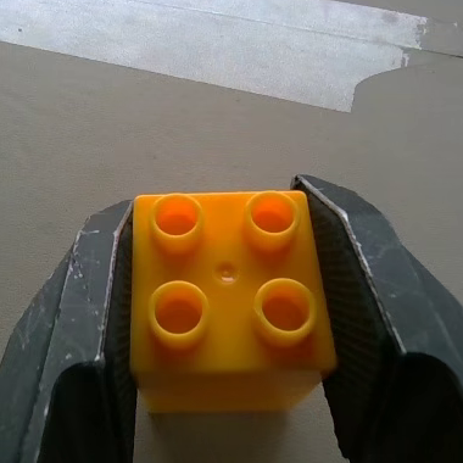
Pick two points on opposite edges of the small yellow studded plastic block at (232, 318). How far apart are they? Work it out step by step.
Physical size: about 4.2 cm
Opposite edges: (229, 193), (235, 411)
Apparent size = sqrt((235 - 229)^2 + (411 - 193)^2) = 218 px
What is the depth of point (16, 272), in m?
0.12
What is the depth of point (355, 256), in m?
0.07
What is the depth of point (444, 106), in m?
0.16
